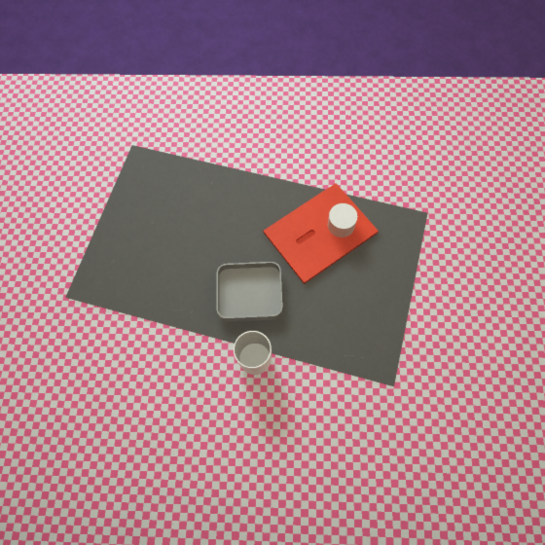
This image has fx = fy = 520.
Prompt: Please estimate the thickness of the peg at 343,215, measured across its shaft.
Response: 1.9 in

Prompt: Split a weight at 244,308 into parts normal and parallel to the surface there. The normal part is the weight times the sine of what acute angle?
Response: 90°

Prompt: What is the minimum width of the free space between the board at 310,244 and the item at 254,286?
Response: 0.7 in

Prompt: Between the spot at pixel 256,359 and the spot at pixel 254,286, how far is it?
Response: 4.9 in

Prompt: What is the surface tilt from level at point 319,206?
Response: 0°

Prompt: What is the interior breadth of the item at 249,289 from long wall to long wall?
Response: 3.6 in

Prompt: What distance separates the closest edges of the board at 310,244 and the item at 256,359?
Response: 4.9 in

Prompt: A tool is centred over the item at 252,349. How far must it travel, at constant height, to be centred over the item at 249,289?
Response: 4.4 in

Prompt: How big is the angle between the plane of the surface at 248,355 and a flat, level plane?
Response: 0°

